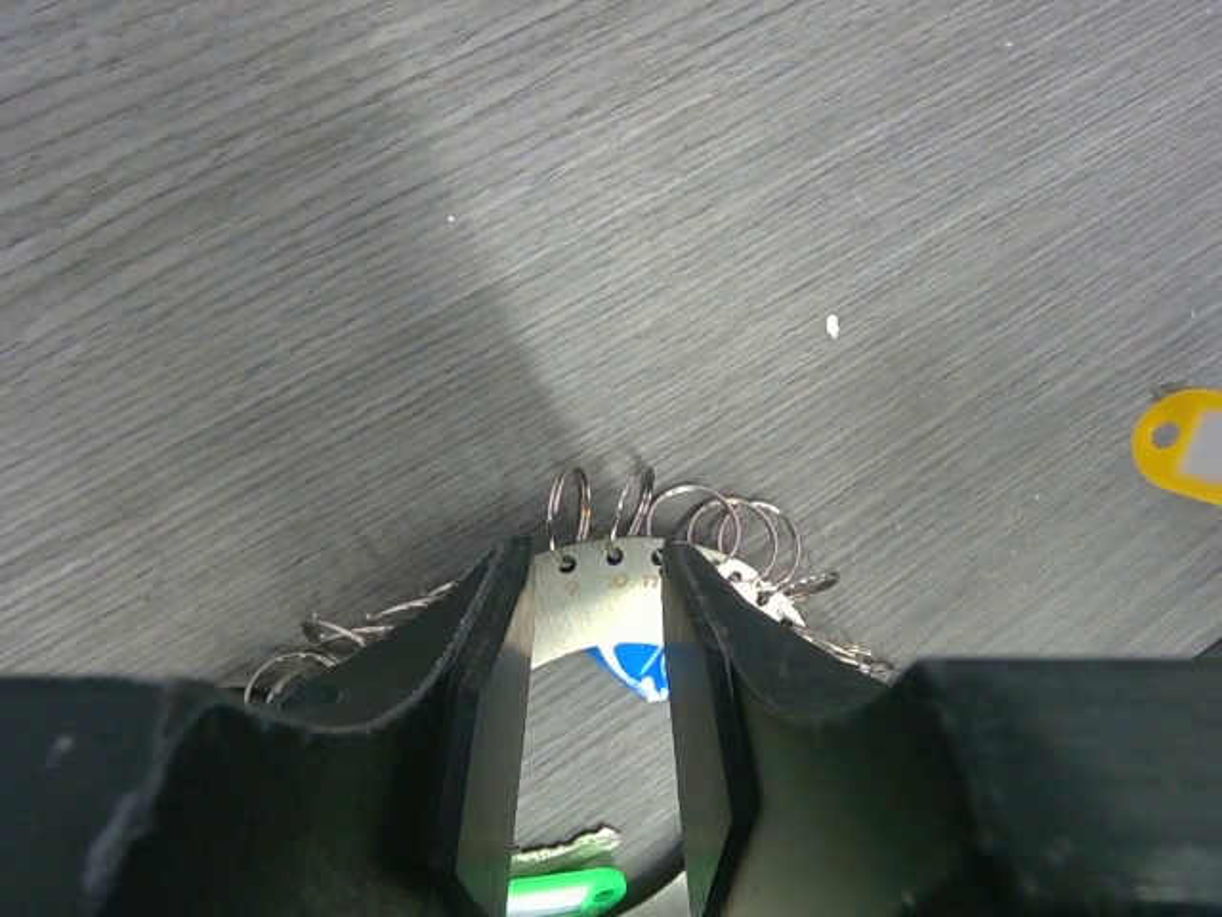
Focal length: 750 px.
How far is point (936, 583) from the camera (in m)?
0.222
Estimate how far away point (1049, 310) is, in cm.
21.1
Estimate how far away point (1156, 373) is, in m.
0.233
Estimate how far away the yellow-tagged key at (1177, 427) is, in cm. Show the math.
Physical span ≈ 2.1 cm
Edges: (1177, 392), (1177, 491)
Span in the image = 491 - 392 = 99 px
Depth = focal length * physical span / span in the image = 750 * 2.1 / 99 = 15.9 cm
